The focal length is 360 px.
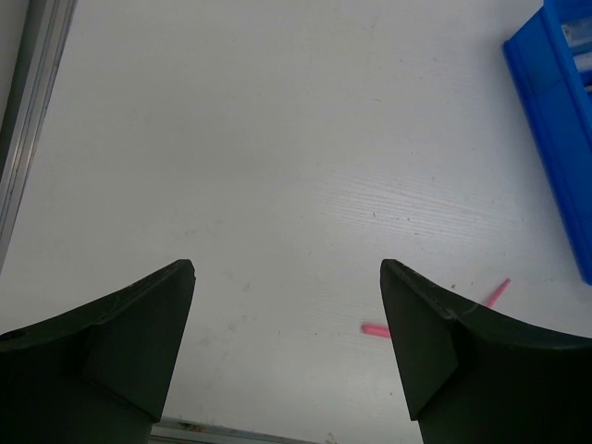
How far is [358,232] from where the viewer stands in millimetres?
441

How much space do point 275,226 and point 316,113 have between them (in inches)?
5.95

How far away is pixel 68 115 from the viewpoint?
0.43m

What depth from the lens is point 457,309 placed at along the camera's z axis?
0.09 meters

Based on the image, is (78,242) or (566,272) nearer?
(78,242)

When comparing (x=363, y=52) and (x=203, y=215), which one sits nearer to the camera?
(x=203, y=215)

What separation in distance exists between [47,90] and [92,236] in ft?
0.63

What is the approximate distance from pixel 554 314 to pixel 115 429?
514 millimetres

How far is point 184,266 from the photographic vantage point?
0.456 feet

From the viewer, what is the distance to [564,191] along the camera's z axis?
44.0 centimetres

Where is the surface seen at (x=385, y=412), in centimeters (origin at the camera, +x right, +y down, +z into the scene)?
(10.2, 21.7, 42.2)

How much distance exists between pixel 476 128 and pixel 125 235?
457 mm

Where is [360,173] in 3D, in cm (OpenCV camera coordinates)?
(7.6, -6.6, 44.9)

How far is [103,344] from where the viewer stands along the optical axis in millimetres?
82

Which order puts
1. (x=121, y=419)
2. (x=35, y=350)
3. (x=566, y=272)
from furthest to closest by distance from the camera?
(x=566, y=272) > (x=121, y=419) > (x=35, y=350)

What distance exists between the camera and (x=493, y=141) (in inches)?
18.26

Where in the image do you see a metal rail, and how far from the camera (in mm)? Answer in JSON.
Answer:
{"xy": [28, 121], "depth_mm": 433}

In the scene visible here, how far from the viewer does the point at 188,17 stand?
1.494 feet
